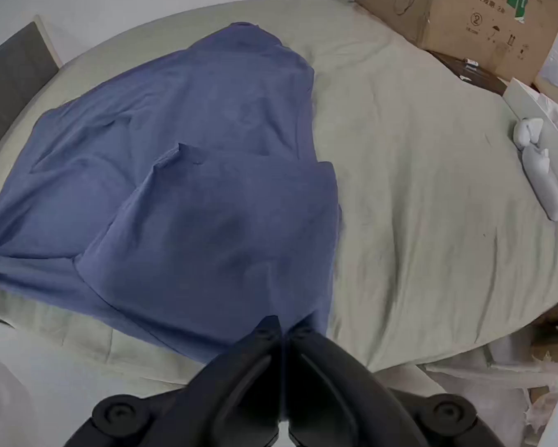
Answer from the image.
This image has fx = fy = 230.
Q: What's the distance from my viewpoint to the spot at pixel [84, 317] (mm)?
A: About 159 mm
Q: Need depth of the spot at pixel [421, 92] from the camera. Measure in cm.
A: About 29.3 cm
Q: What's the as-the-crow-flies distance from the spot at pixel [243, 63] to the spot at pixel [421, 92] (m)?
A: About 0.297 m
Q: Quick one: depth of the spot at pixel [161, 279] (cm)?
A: About 15.5 cm
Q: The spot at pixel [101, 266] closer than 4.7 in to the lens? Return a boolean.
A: False
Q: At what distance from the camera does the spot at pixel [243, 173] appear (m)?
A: About 0.199 m
